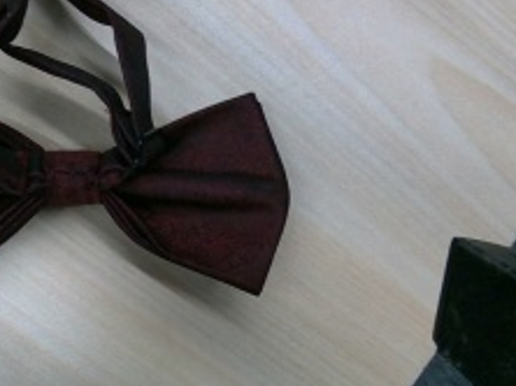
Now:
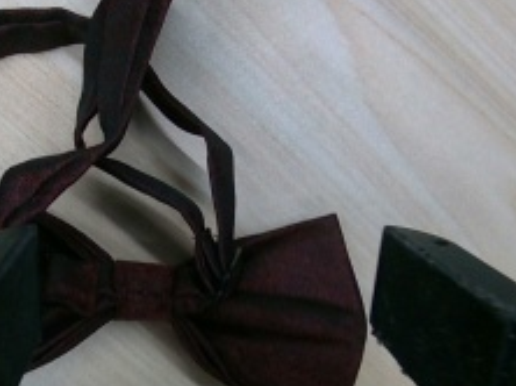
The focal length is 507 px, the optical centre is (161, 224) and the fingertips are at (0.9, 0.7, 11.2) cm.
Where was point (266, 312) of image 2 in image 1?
[189, 184]
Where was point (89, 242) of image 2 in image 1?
[21, 136]
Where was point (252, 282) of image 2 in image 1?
[178, 163]
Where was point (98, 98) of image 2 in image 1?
out of view
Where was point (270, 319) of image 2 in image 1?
[193, 189]
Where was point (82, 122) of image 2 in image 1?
out of view
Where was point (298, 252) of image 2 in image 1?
[220, 132]
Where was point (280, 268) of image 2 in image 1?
[204, 148]
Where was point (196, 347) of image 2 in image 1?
[126, 221]
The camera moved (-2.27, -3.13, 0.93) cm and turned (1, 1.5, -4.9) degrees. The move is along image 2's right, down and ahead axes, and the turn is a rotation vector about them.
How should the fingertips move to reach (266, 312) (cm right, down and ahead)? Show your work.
In image 1: (189, 184)
Lens distortion: small
Corrected for the turn = (189, 184) rotated by (-1, -1.5, 4.9) degrees = (179, 195)
Disparity in y = 195 - 312 = -117 px
Pixels from centre = 195 - 224 = -29 px
Depth = (focal length * move down - pixels from centre * move ahead) / disparity = (507 * (-3.13) - (-29) * 0.93) / (-117) = (-1586.91 - (-26.97)) / (-117) = -1559.94 / (-117) = 13.3 cm
Right of the camera = (x - centre x) * depth / focal length = (266 - 161) * 13.3 / 507 = 2.8 cm
Down from the camera = (y - centre y) * depth / focal length = (312 - 224) * 13.3 / 507 = 2.3 cm
From the fingertips = (right, down, depth) - fingertips = (2.8, 2.3, 13.3) - (0.9, 0.7, 11.2) = (1.9, 1.6, 2.1) cm
Between the fingers? no
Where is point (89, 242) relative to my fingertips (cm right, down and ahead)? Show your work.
In image 1: (21, 136)
Lens distortion: small
Corrected for the turn = (21, 136) rotated by (-1, -1.5, 4.9) degrees = (15, 132)
Disparity in y = 132 - 242 = -110 px
Pixels from centre = 132 - 224 = -92 px
Depth = (focal length * move down - pixels from centre * move ahead) / disparity = (507 * (-3.13) - (-92) * 0.93) / (-110) = (-1586.91 - (-85.56)) / (-110) = -1501.35 / (-110) = 13.6 cm
Right of the camera = (x - centre x) * depth / focal length = (89 - 161) * 13.6 / 507 = -1.9 cm
Down from the camera = (y - centre y) * depth / focal length = (242 - 224) * 13.6 / 507 = 0.5 cm
From the fingertips = (right, down, depth) - fingertips = (-1.9, 0.5, 13.6) - (0.9, 0.7, 11.2) = (-2.8, -0.2, 2.4) cm
Between the fingers? no
